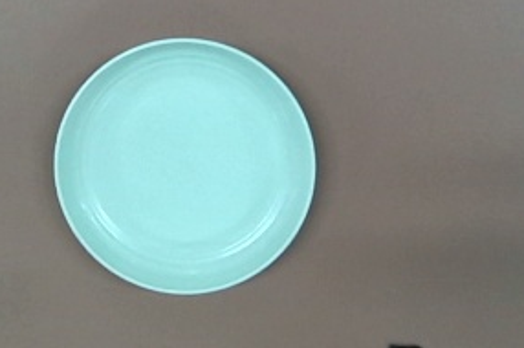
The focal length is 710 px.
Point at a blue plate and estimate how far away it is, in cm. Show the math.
Pixel: (182, 149)
Edge pixels: (55, 166), (314, 166)
Apparent size = 314 - 55 = 259 px
Physical size ≈ 19.7 cm
Distance from the camera = focal length · physical size / apparent size = 710 · 19.7 / 259 = 54.0 cm
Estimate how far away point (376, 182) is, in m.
0.564
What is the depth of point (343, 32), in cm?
55.0
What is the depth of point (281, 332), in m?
0.581
